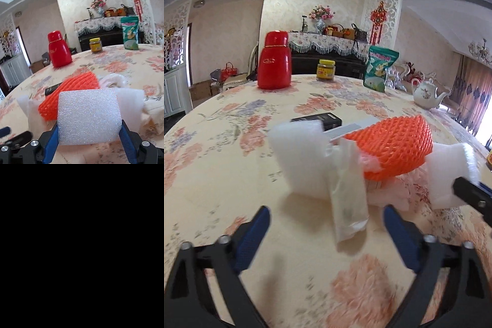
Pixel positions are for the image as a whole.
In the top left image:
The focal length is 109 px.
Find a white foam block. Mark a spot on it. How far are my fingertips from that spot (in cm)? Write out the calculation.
Where the fingertips would meet: at (91, 125), depth ≈ 12.9 cm
White foam block: at (88, 118), depth ≈ 11.6 cm
Ahead = object depth − fingertip depth = 11.6 − 12.9 = -1.3 cm
Right of the fingertips ≈ -0.3 cm
Down from the fingertips ≈ -1.2 cm
Straight-line distance = √(ahead² + right² + down²) = √((-1.3)² + (-0.3)² + (-1.2)²) = 1.8 cm
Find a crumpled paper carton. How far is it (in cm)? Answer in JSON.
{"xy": [159, 113], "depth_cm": 14.7}
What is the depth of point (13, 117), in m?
0.300
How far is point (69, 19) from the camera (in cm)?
214.8
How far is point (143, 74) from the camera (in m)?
0.351
